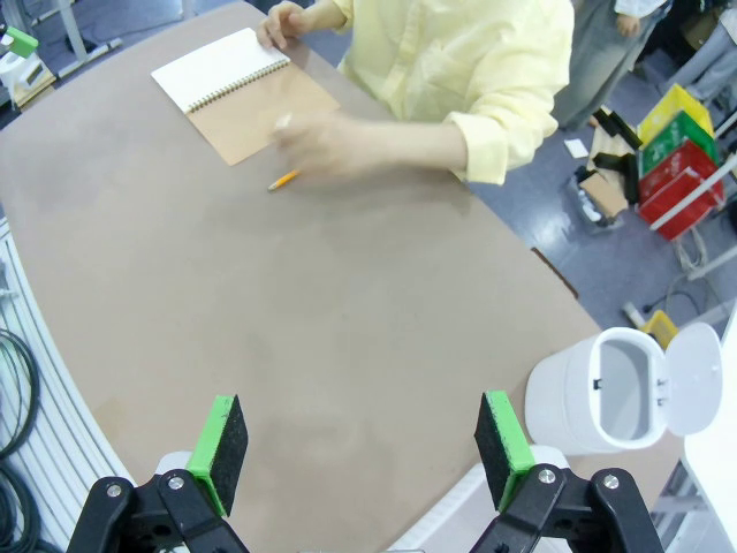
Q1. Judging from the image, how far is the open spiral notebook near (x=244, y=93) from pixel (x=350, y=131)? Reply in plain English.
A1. The straight-line distance between the open spiral notebook near (x=244, y=93) and pixel (x=350, y=131) is 0.260m.

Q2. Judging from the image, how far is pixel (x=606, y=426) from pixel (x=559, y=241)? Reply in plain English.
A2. The straight-line distance between pixel (x=606, y=426) and pixel (x=559, y=241) is 1.437m.

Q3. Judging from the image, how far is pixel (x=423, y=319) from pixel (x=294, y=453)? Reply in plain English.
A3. The straight-line distance between pixel (x=423, y=319) and pixel (x=294, y=453) is 0.222m.

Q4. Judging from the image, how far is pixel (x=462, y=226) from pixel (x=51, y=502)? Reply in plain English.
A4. The straight-line distance between pixel (x=462, y=226) and pixel (x=51, y=502) is 0.763m.

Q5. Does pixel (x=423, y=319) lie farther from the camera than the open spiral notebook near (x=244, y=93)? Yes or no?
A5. No.

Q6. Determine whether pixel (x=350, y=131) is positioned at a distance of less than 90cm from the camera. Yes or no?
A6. Yes.

